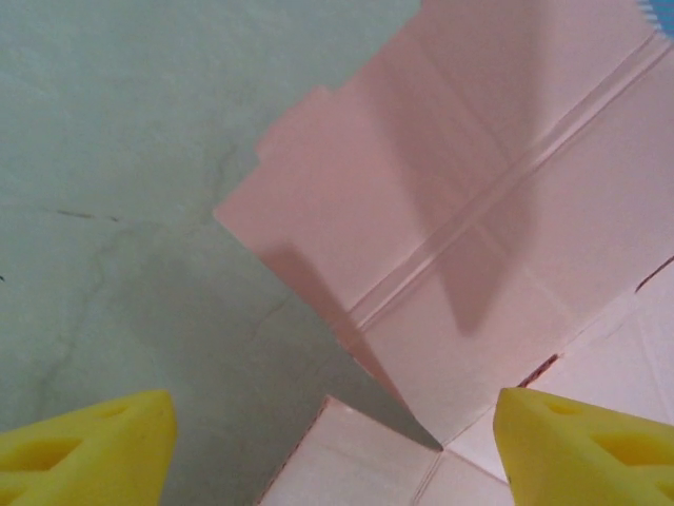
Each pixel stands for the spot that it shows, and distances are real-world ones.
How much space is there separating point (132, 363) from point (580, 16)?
15.1 cm

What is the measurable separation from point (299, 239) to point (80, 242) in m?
0.084

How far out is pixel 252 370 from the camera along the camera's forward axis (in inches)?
6.17

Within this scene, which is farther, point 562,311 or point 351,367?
point 351,367

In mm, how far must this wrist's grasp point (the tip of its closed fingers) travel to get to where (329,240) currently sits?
38

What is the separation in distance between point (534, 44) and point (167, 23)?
15.3 cm

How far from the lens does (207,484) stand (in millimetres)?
137

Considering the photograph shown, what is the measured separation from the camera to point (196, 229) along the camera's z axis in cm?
15.8

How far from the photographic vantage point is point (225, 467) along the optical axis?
142 millimetres

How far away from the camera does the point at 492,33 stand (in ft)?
0.272

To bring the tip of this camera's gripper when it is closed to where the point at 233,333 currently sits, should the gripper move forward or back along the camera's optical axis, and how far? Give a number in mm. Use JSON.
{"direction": "forward", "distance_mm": 63}

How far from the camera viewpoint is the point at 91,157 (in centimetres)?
14.2

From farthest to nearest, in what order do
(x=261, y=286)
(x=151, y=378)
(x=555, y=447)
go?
1. (x=261, y=286)
2. (x=151, y=378)
3. (x=555, y=447)

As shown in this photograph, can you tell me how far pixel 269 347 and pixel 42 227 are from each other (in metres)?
0.087

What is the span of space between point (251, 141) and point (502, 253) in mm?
126

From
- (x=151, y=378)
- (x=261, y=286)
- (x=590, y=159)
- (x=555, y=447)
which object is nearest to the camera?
(x=555, y=447)

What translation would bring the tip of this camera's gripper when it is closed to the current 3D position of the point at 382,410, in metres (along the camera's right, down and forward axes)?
(0.023, 0.036, 0.095)

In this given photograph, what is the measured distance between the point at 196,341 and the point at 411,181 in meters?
0.098

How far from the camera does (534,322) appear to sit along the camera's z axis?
4.07 inches

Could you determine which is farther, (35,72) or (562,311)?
(35,72)

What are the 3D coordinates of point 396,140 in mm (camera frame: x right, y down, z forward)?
(14, -24, 88)

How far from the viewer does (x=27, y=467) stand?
0.069m

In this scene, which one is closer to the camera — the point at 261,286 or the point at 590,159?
the point at 590,159

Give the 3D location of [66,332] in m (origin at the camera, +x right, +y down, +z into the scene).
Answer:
(-0.080, 0.024, 0.125)

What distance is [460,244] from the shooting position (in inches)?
3.76

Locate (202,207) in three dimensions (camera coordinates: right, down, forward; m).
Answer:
(-0.050, -0.019, 0.162)

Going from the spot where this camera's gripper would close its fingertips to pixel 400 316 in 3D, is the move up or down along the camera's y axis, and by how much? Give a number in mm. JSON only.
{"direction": "up", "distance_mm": 20}
